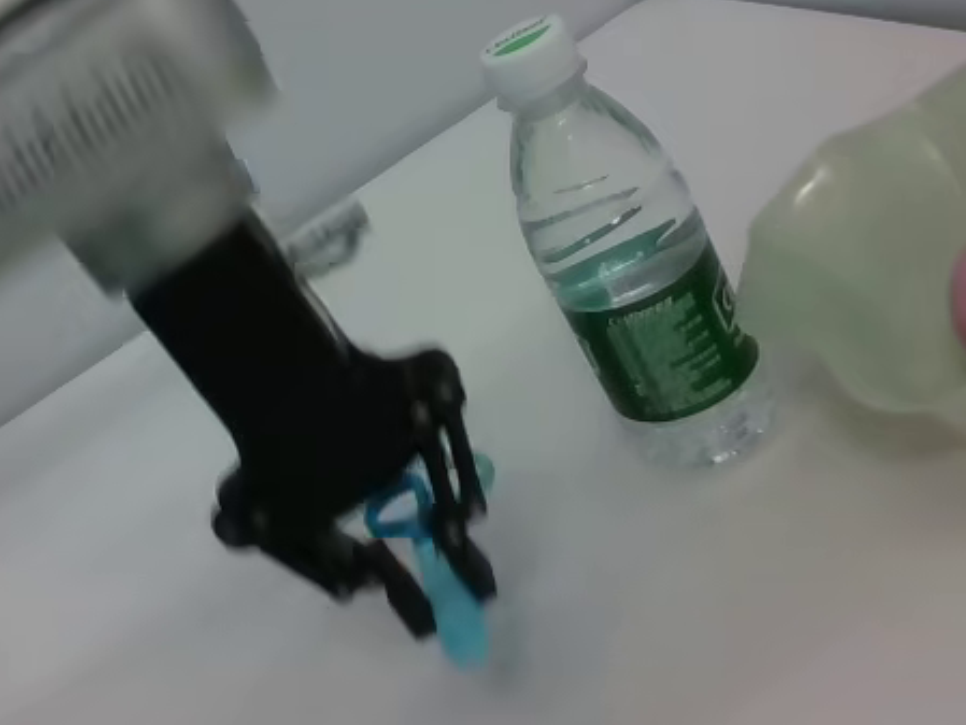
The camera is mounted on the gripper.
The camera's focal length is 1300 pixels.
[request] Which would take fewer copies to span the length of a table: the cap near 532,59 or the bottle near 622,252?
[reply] The bottle
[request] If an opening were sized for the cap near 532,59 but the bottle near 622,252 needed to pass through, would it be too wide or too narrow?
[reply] Too narrow
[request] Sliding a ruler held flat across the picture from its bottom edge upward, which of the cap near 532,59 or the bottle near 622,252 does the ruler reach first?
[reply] The bottle
